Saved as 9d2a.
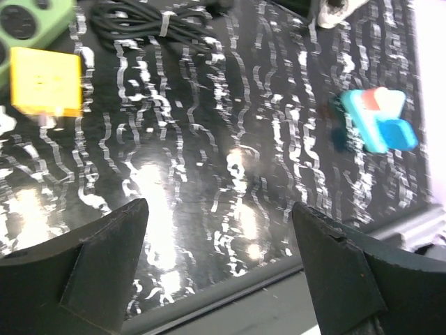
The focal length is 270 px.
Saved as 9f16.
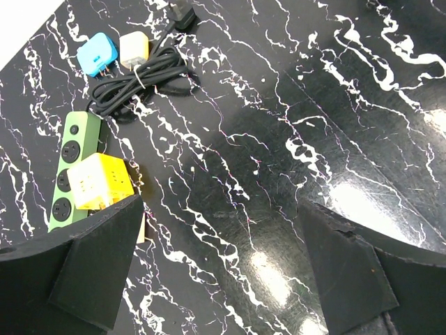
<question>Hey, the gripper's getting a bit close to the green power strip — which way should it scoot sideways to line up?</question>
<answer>left</answer>
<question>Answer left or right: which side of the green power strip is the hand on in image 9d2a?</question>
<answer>right</answer>
